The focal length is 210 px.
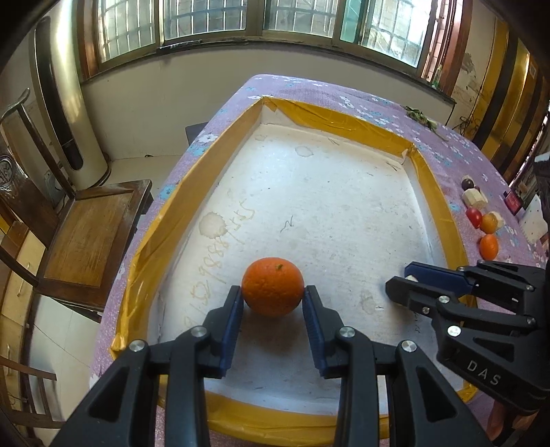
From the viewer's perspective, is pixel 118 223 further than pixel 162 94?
No

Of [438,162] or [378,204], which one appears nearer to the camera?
[378,204]

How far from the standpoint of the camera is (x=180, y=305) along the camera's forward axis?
0.120 m

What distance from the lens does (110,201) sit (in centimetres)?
53.5

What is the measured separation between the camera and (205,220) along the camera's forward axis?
160 mm

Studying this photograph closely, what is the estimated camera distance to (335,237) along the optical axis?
0.548 feet

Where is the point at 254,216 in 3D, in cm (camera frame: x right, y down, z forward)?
(-1.4, -1.6, 16.9)

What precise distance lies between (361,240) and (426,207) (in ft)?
0.364

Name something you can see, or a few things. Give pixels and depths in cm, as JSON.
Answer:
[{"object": "wooden chair", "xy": [89, 227], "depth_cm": 47.3}, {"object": "orange", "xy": [273, 286], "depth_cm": 10.4}]

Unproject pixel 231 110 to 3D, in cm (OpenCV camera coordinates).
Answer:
(-6.7, -21.1, 30.6)

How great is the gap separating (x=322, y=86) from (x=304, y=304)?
21.02 inches

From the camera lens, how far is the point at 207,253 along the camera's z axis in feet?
0.474

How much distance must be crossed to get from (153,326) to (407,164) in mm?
340

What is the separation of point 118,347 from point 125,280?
0.265 feet

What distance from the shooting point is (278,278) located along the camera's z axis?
0.105 m

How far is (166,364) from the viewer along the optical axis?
2.48 inches

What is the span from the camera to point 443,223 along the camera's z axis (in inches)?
6.28

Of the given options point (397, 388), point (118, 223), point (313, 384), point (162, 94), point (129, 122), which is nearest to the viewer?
point (397, 388)
